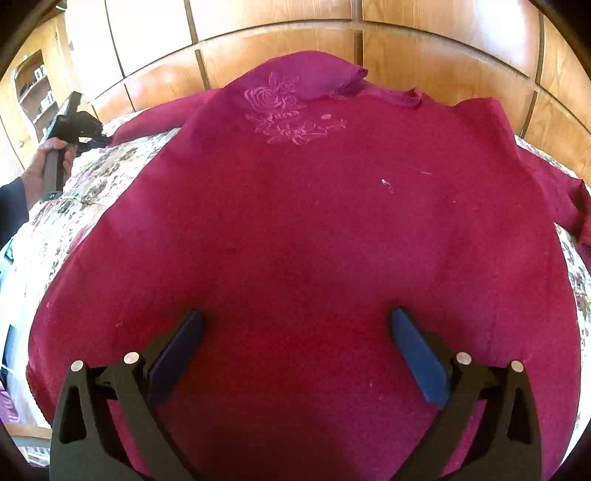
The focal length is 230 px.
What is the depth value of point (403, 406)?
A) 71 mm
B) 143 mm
A) 71 mm
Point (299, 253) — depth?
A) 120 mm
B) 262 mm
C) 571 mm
A) 120 mm
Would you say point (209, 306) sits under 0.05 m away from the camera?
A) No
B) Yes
A) No
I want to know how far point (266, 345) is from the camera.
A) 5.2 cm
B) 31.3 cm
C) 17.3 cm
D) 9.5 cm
D) 9.5 cm
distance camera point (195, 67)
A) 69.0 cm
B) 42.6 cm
B) 42.6 cm
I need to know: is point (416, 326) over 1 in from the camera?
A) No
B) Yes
B) Yes
